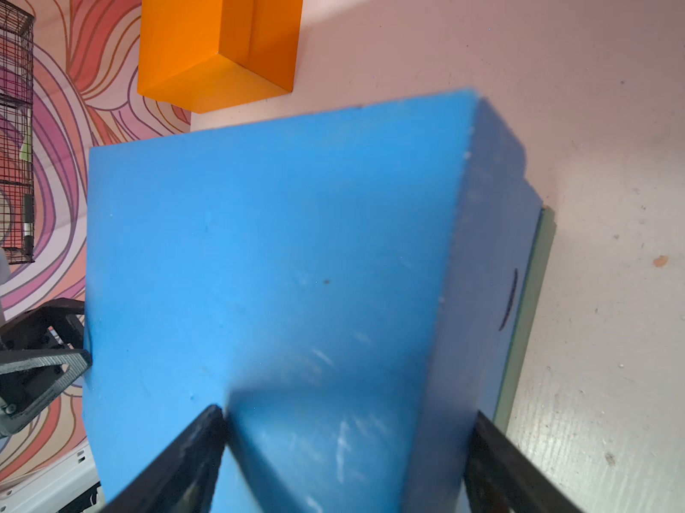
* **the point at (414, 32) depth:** 12.3in
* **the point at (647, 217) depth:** 7.7in
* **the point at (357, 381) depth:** 2.5in
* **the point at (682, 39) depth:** 7.3in
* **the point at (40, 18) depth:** 20.5in
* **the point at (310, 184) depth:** 2.8in
